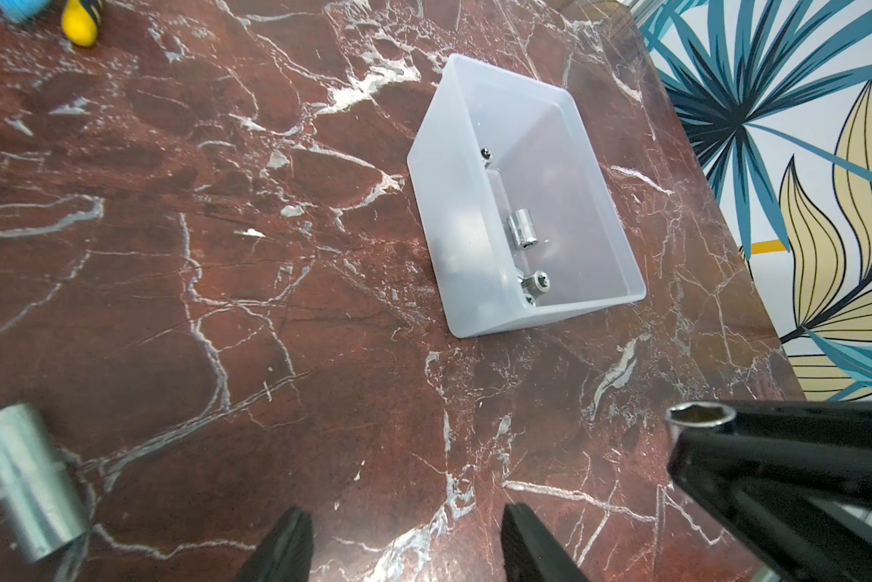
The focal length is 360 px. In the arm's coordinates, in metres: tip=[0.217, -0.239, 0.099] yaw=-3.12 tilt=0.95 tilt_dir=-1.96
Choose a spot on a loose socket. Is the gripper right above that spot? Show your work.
Loose socket: pixel (28, 482)
Going straight down, the gripper lands at: (315, 496)
Gap right in the image ≈ -0.100 m
Gap up in the image ≈ 0.008 m
Image right, in the arm's axes = (cos(yaw), sin(yaw)) = (cos(-3.12), sin(-3.12)) = (-1.000, -0.022)
Image up, in the arm's axes = (-sin(yaw), cos(yaw)) = (0.022, -1.000)
Move = gap right · image right + gap up · image up = -0.100 · (-1.000, -0.022) + 0.008 · (0.022, -1.000) = (0.100, -0.006) m
Target = tip + move = (0.217, -0.239) + (0.100, -0.006) = (0.317, -0.245) m
Length of the move = √(0.100² + (-0.006)²) = 0.100 m
Lined up (within 0.02 m)? 0.100 ≥ 0.02, so no
